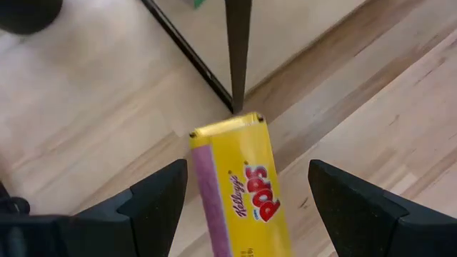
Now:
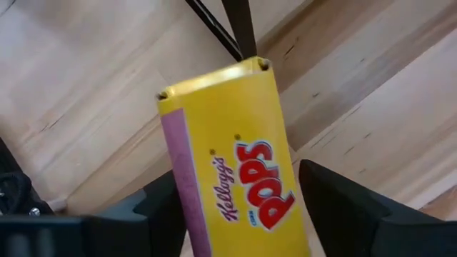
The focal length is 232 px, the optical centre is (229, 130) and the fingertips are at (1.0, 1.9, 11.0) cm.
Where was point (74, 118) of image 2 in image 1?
[73, 147]
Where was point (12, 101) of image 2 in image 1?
[11, 130]
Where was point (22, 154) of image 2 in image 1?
[13, 180]
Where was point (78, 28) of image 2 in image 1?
[83, 69]
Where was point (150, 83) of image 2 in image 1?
[148, 119]
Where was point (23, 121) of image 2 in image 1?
[18, 149]
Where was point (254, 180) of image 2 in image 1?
[256, 190]
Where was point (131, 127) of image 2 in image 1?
[129, 155]
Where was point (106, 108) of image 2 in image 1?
[105, 138]
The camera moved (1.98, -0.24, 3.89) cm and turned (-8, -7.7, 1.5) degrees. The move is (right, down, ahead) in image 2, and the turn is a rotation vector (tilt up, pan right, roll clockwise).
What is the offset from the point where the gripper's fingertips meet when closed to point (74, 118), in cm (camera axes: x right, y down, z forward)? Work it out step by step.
Match in image 1: (73, 147)
Lens distortion: small
Corrected for the turn = (73, 147) rotated by (8, 7.7, -1.5) degrees = (115, 118)
Shift in x = 115 - 74 = 41 px
Pixels from centre = 115 - 229 = -114 px
Depth = (focal length · move right - pixels from centre · move ahead) / shift = (232 · 1.98 - (-114) · 3.89) / 41 = (459.36 - (-443.46)) / 41 = 902.82 / 41 = 22.0 cm
Right of the camera ≈ -14.9 cm
Down from the camera ≈ -1.1 cm
Offset = (right, down, depth) - fingertips = (-14.9, -1.1, 22.0) - (1.0, 1.9, 11.0) = (-15.9, -3.0, 11.0) cm
Between the fingers? no
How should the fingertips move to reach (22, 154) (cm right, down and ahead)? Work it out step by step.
Match in image 1: (13, 180)
Lens distortion: small
Corrected for the turn = (13, 180) rotated by (8, 7.7, -1.5) degrees = (69, 148)
Shift in x = 69 - 22 = 47 px
Pixels from centre = 69 - 229 = -160 px
Depth = (focal length · move right - pixels from centre · move ahead) / shift = (232 · 1.98 - (-160) · 3.89) / 47 = (459.36 - (-622.4)) / 47 = 1081.76 / 47 = 23.0 cm
Right of the camera ≈ -20.9 cm
Down from the camera ≈ 2.4 cm
Offset = (right, down, depth) - fingertips = (-20.9, 2.4, 23.0) - (1.0, 1.9, 11.0) = (-21.9, 0.5, 12.0) cm
Between the fingers? no
